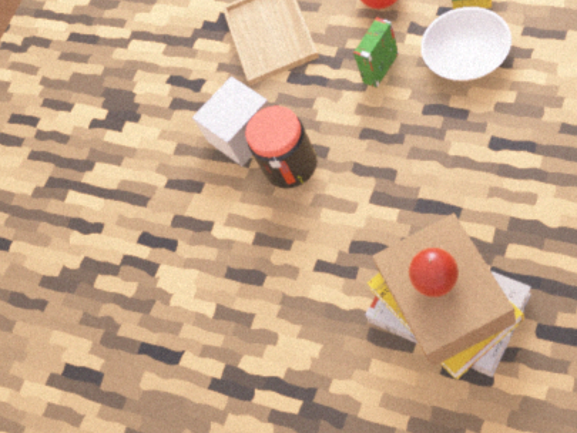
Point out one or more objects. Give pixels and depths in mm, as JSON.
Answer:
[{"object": "box", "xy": [230, 118], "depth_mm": 1315}, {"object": "tray", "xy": [269, 32], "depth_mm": 1466}]

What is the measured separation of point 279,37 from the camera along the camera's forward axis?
145.5 centimetres

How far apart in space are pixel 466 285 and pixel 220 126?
473 mm

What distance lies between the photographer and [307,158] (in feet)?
4.183

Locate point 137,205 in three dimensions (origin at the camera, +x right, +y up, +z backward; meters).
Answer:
(-0.244, 0.017, -1.380)

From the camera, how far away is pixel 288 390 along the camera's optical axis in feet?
3.845

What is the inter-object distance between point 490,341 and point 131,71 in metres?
0.806

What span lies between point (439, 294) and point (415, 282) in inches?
1.28

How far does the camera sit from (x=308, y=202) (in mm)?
1298

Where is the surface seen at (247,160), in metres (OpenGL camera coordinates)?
(-0.066, 0.090, -1.360)

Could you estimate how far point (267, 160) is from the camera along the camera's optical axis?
124.2cm

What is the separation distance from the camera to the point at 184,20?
153.5cm

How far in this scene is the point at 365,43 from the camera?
4.274 ft

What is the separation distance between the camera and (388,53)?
1.343 metres
